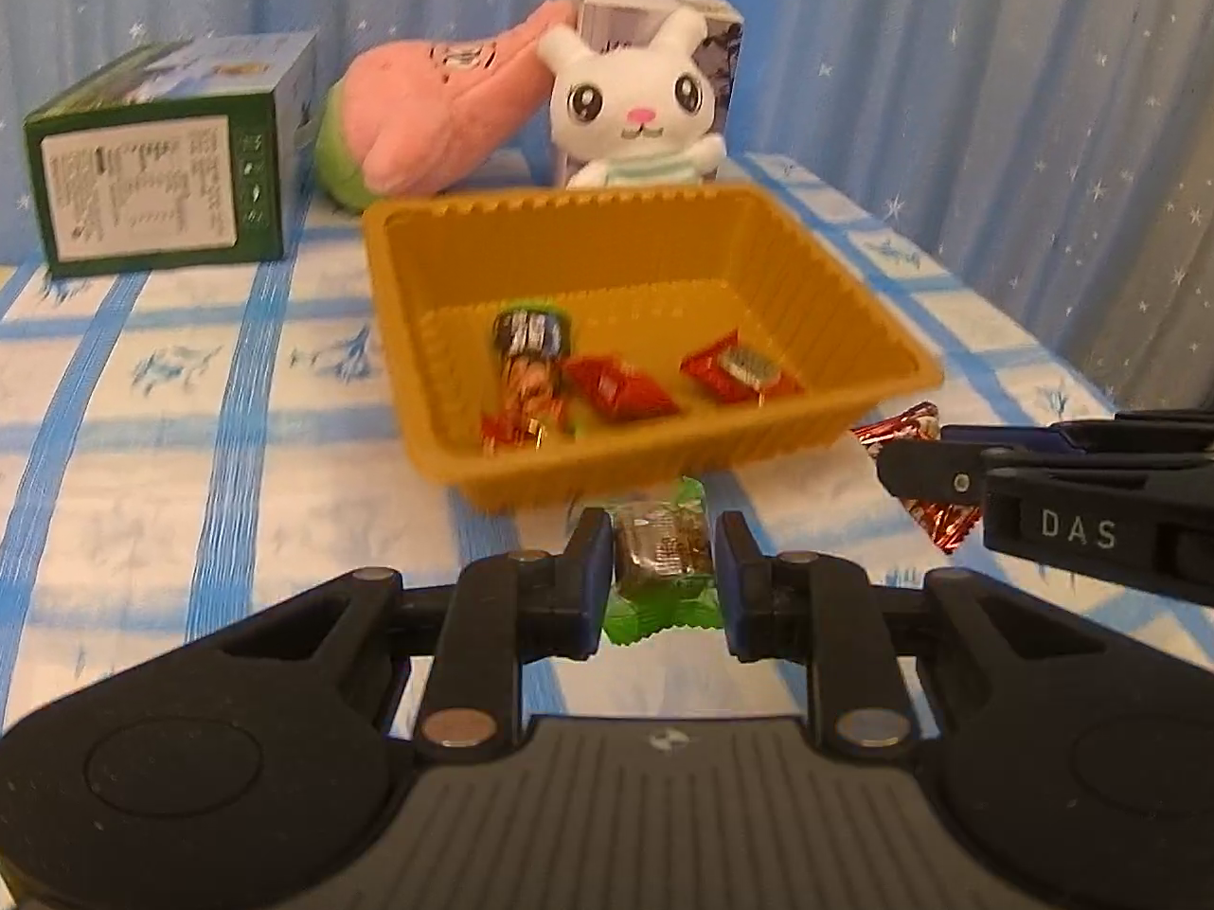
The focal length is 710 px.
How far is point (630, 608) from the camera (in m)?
0.14
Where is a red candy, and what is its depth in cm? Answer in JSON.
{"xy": [615, 389], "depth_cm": 36.2}
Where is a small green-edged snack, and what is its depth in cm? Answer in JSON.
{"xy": [667, 581], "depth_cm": 13.1}
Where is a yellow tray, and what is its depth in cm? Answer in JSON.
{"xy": [656, 274], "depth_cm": 48.0}
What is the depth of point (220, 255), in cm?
42.7
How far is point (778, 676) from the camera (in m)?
0.27
